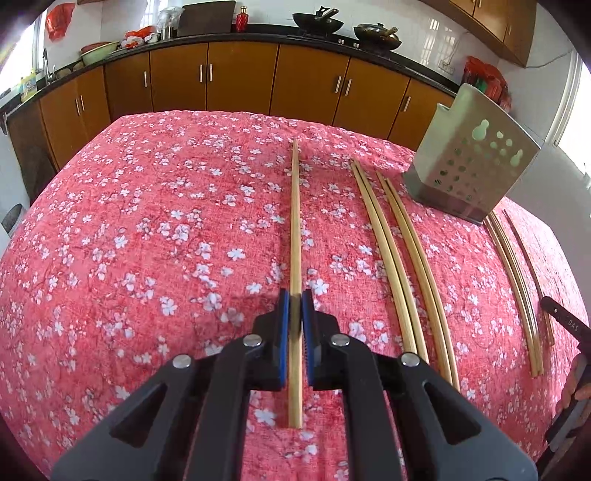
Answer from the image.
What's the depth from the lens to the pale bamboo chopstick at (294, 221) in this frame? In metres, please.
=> approx. 0.167 metres
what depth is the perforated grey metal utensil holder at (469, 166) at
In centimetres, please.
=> approx. 17.8 centimetres
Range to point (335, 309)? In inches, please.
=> approx. 5.2 inches
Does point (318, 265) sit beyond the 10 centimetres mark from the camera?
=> yes
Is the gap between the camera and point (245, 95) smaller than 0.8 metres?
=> no
